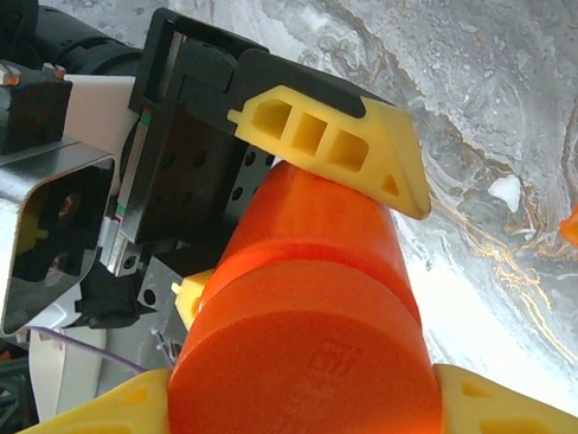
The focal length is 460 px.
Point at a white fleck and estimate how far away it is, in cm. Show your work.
Position in the image: (506, 189)
Edges: (496, 180), (520, 199)
Apparent size = sqrt((520 - 496)**2 + (199 - 180)**2) = 31 px
True size ~ 1.8 cm
Distance from the camera = focal length * true size / apparent size = 460 * 1.8 / 31 = 26.7 cm
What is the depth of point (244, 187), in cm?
19.3
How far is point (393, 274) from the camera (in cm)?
9.7
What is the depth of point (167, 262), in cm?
16.1
